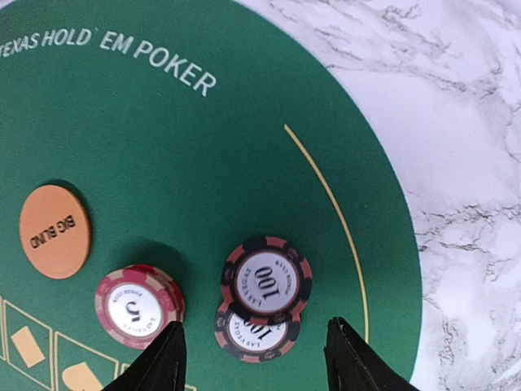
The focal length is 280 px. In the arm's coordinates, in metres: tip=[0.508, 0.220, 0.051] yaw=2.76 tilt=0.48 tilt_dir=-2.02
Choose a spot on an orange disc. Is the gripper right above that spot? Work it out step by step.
Orange disc: at (54, 226)
Spot straight below the gripper: (254, 318)
Error right in the image ~ -0.102 m
Error up in the image ~ 0.037 m
Image right, in the arm's axes = (cos(yaw), sin(yaw)) = (cos(2.76), sin(2.76)) = (-0.928, 0.372)
Image up, in the arm's axes = (-sin(yaw), cos(yaw)) = (-0.372, -0.928)
Move = error right * image right + error up * image up = -0.102 * (-0.928, 0.372) + 0.037 * (-0.372, -0.928) = (0.081, -0.072) m
Target = tip + move = (0.508, 0.220) + (0.081, -0.072) = (0.589, 0.148) m
Length of the move = sqrt(0.081**2 + (-0.072)**2) = 0.108 m
Lined up (within 0.02 m)? 0.108 >= 0.02, so no
